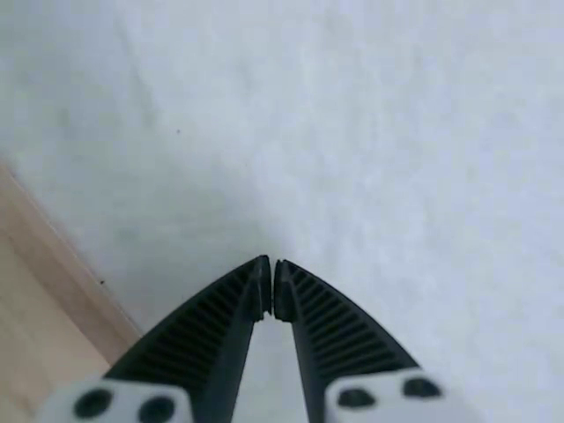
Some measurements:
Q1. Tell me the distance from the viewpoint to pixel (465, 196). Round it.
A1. 12 cm.

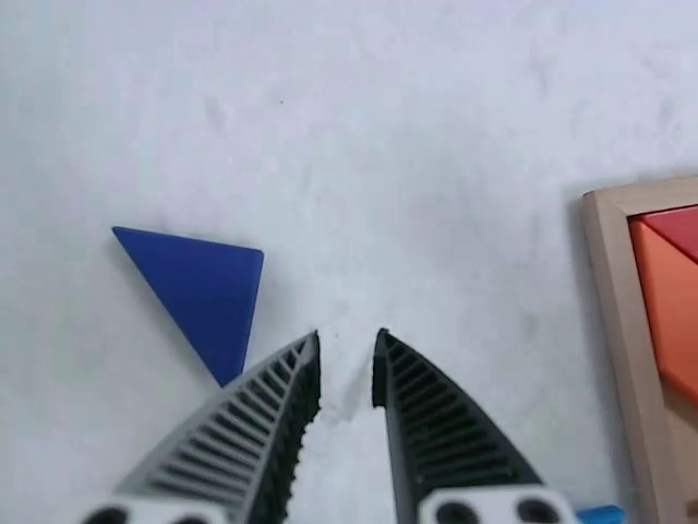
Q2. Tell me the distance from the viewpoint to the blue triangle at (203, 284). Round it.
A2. 15 cm.

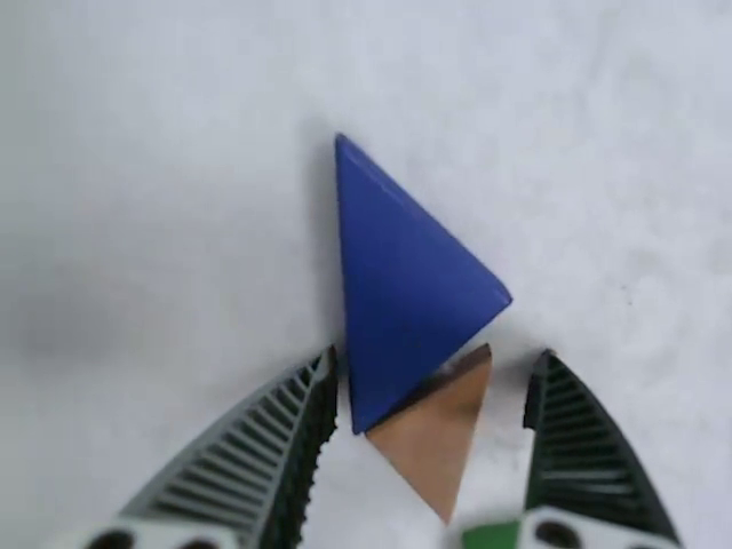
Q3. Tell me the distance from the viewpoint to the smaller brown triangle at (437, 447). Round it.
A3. 11 cm.

